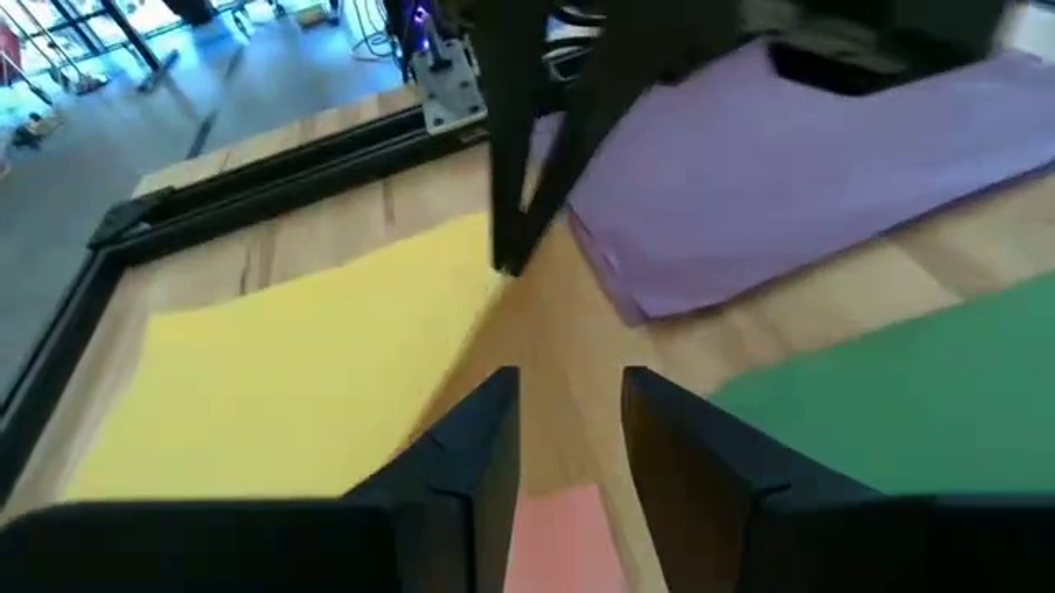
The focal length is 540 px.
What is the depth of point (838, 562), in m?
0.04
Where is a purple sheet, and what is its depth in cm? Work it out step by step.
Position in the image: (755, 170)
Endpoints: (580, 239), (1017, 54)
Span in pixels = √((1017 − 580)² + (239 − 54)²) = 475 px
Real span ≈ 29.8 cm
Distance from the camera = focal length × real span ÷ span in pixels = 540 × 29.8 ÷ 475 = 33.9 cm
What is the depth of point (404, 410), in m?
0.27
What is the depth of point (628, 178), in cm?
34.5
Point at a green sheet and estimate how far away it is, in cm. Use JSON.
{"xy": [914, 406], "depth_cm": 20.8}
